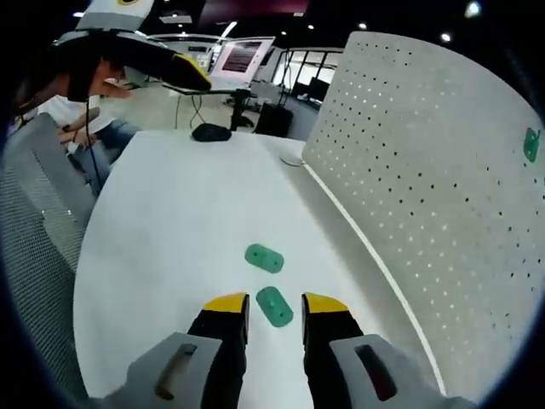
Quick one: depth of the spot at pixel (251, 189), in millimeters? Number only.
300
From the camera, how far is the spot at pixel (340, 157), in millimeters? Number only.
326
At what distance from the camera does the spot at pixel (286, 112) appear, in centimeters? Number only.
218
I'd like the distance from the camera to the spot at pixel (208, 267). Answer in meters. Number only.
0.18
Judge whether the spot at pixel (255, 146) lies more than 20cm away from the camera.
yes
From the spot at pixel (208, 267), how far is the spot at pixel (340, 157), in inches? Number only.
12
